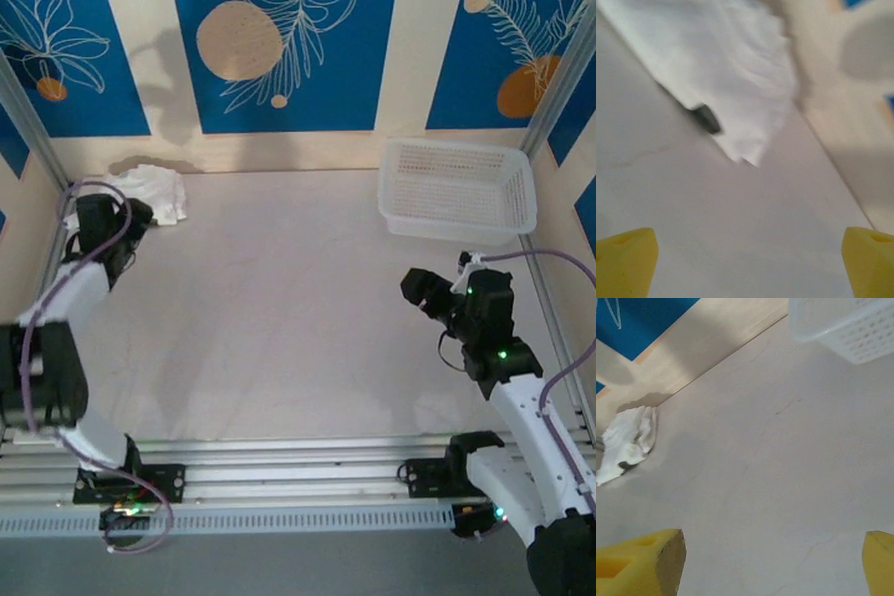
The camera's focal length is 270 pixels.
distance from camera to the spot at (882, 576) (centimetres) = 7.6
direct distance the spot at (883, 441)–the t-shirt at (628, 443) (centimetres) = 58.0
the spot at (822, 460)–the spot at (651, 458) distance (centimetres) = 45.7
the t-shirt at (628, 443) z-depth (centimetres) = 66.6
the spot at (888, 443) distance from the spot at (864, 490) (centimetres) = 5.7
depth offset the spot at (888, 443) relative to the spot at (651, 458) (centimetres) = -37.8
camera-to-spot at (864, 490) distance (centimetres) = 27.2
